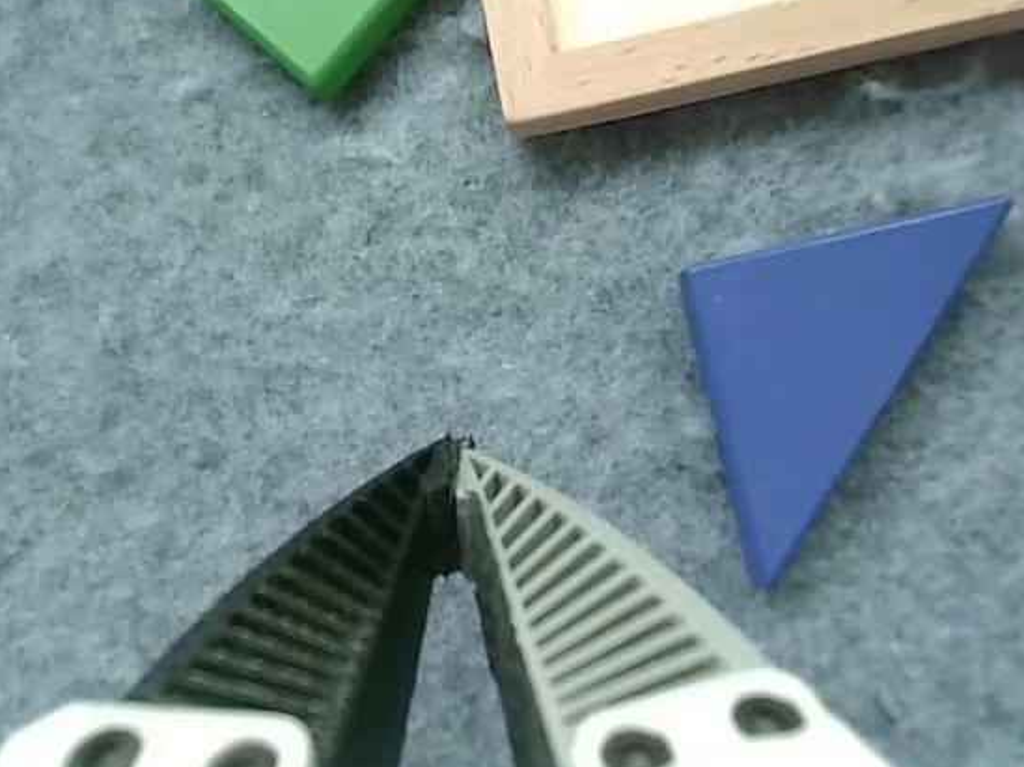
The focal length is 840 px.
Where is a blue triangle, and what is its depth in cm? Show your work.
Pixel: (810, 329)
Edges: (689, 270), (889, 396)
Apparent size = sqrt((889 - 689)^2 + (396 - 270)^2) = 236 px
Physical size ≈ 3.2 cm
Distance from the camera = focal length * physical size / apparent size = 840 * 3.2 / 236 = 11.4 cm
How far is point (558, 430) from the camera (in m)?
0.132
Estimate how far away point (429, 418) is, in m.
0.136
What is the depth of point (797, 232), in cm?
12.9
